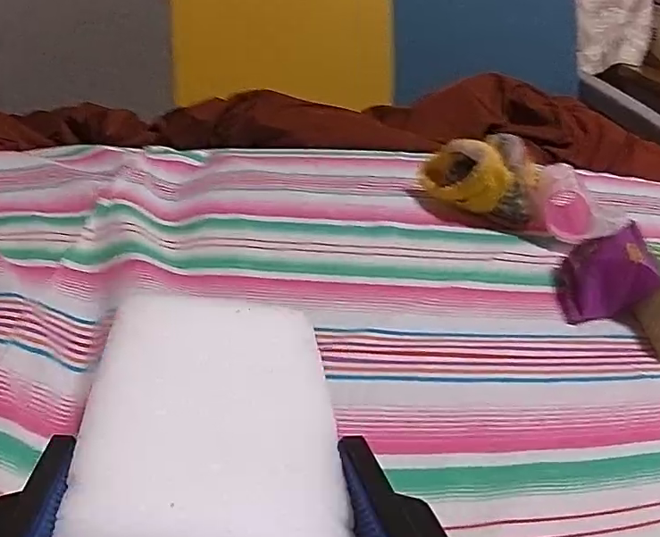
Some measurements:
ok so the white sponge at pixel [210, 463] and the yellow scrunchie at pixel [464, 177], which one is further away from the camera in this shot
I'd go with the yellow scrunchie.
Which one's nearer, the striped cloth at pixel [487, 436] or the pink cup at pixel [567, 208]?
The striped cloth.
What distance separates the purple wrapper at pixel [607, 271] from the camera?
Somewhere near 26.1 centimeters.
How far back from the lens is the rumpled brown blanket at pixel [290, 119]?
Its depth is about 45.9 centimeters.
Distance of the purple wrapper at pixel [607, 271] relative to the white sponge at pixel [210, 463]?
It comes to 23.7 centimeters.
